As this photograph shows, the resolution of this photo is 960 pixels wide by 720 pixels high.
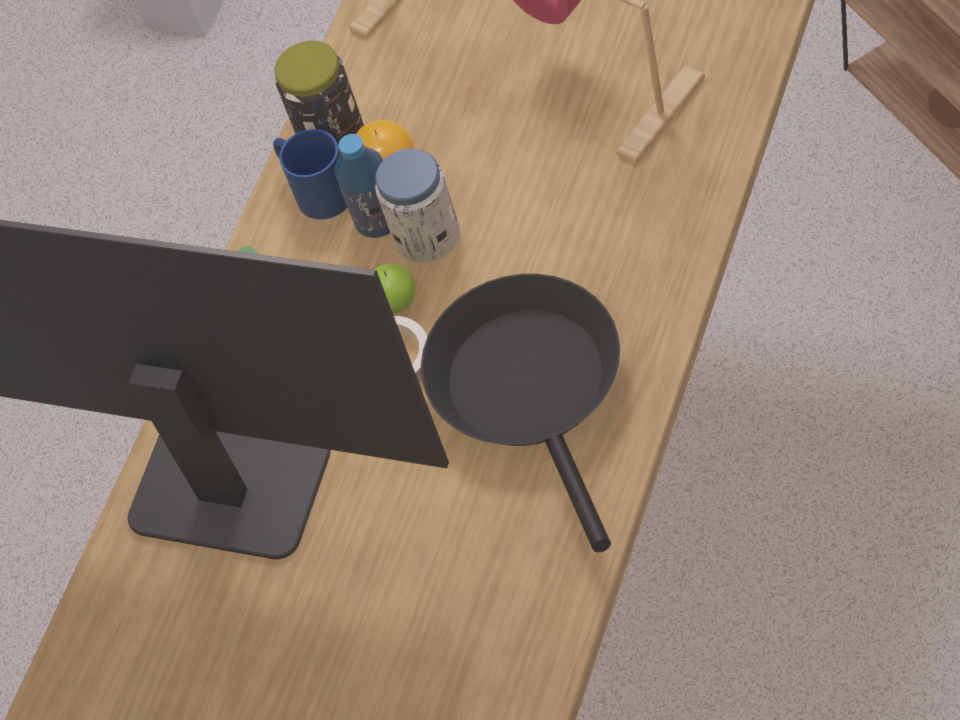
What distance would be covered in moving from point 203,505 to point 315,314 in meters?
0.49

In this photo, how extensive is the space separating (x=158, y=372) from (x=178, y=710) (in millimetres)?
394

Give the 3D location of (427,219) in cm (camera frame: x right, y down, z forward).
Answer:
(-6.4, -17.2, 256.9)

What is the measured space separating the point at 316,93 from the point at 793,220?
107.6cm

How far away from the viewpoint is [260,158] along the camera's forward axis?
370.5 cm

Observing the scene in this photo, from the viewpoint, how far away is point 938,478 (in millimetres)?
3146

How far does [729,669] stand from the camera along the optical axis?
3.04 meters

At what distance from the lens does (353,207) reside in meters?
2.63

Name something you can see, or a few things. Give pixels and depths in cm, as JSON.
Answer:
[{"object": "monitor", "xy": [213, 373], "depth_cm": 226.7}, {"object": "bottle", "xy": [361, 186], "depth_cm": 259.1}]

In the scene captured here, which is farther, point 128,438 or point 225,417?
point 128,438

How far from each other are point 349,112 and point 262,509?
1.807 ft

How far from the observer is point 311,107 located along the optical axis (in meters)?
2.66

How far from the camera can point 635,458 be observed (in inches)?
96.28

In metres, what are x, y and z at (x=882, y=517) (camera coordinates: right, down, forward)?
(0.599, 0.234, 3.127)

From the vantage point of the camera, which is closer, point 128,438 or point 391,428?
point 391,428

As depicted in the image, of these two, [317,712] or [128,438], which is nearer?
[317,712]

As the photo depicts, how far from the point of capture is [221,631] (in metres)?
2.42

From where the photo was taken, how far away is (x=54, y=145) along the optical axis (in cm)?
380.6
